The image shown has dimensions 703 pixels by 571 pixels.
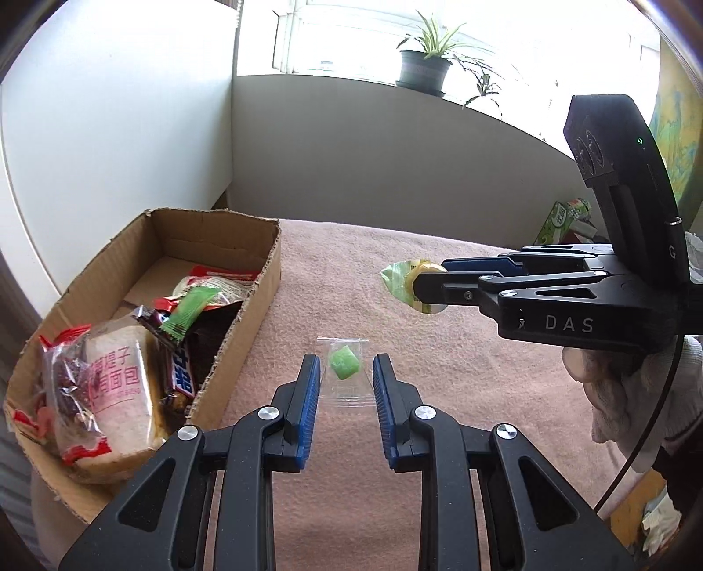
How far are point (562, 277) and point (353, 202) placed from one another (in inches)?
29.23

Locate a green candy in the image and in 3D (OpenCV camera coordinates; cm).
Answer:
[345, 363], at (-0.1, 3.2, 11.8)

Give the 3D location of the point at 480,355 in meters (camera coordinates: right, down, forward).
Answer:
(0.127, 0.061, 0.232)

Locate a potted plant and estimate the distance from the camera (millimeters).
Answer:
(424, 66), 495 millimeters

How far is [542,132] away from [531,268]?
6.151ft

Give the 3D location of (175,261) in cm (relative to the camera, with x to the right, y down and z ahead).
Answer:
(-19.2, -3.4, 25.7)

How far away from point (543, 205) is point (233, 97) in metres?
1.071

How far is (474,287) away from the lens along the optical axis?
126mm

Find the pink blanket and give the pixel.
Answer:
(360,272)

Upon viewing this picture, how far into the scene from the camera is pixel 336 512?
127 mm

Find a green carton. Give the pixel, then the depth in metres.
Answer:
[560,218], 0.734 metres

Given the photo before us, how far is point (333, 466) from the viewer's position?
0.150 metres

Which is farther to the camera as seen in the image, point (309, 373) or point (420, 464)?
point (309, 373)

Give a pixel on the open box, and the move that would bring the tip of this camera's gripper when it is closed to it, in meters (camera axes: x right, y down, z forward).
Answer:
(246,303), offset (-0.061, -0.027, 0.026)

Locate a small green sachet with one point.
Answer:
(189,314)

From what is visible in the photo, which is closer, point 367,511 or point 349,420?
point 367,511

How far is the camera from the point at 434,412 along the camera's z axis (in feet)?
0.254

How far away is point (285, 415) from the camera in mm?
78

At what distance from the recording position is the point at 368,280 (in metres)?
0.283

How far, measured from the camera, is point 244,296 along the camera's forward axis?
0.654ft

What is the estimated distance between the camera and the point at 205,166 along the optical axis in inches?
19.90

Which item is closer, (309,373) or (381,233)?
(309,373)

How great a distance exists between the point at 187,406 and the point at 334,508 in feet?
0.373
